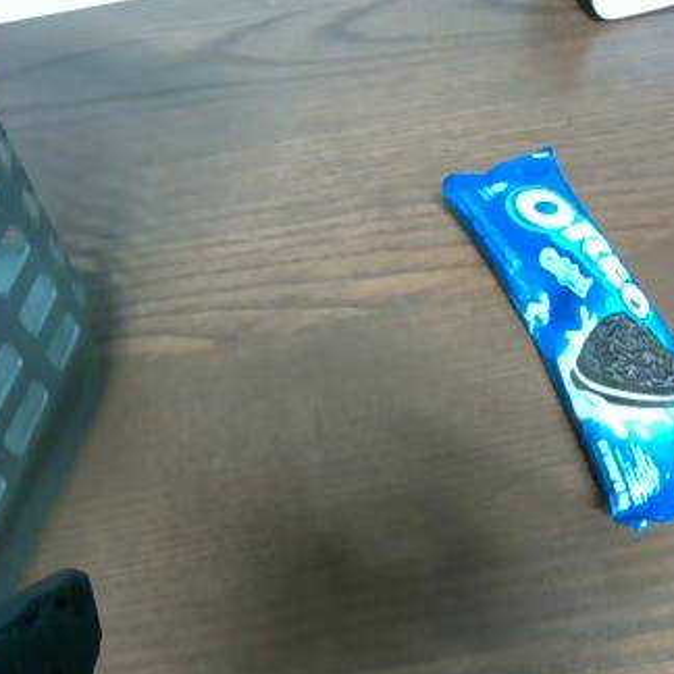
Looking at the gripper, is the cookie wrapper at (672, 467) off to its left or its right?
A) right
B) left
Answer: A
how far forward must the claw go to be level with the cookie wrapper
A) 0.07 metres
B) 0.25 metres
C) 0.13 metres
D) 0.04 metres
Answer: C
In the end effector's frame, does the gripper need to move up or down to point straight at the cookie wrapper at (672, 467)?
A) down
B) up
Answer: A
